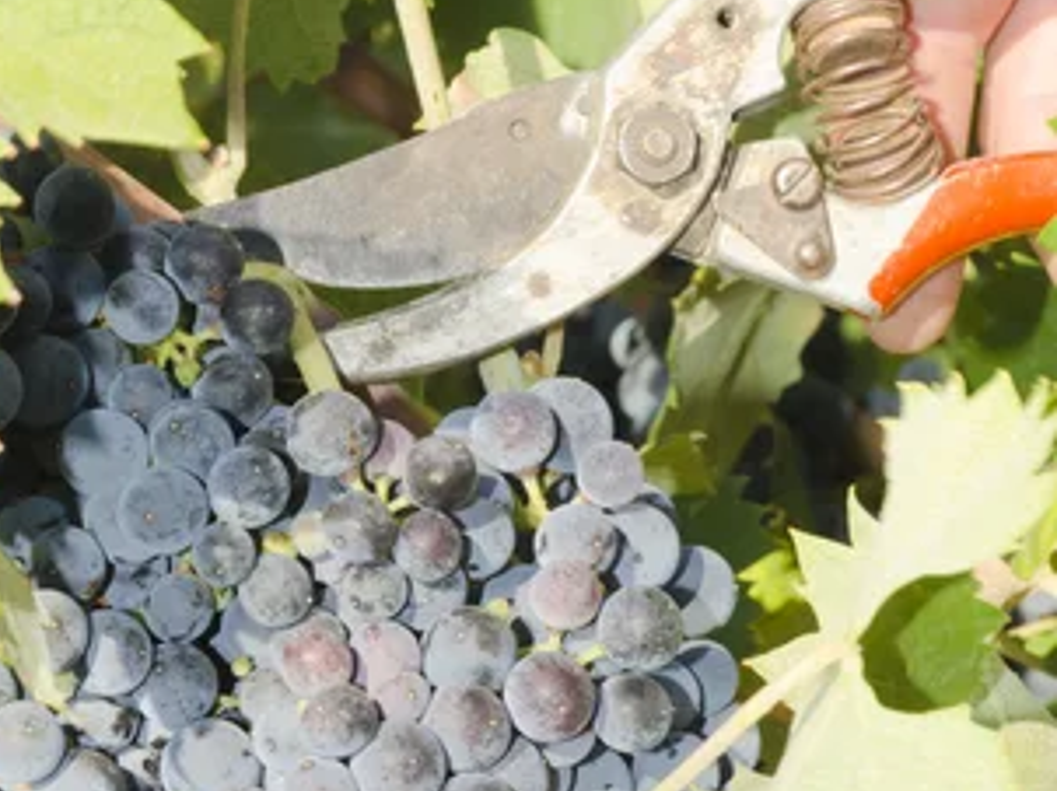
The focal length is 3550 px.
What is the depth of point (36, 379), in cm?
44.2
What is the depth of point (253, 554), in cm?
43.9
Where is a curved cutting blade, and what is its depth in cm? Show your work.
Location: (435, 194)
Edges: (204, 222), (596, 134)
Apparent span = sqrt((596 - 204)**2 + (222 - 134)**2) = 402 px
Real span ~ 5.3 cm
Distance = focal length * real span / apparent span = 3550 * 5.3 / 402 = 46.8 cm
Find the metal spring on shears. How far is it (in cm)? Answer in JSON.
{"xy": [866, 96], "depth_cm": 47.6}
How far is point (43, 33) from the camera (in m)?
0.402
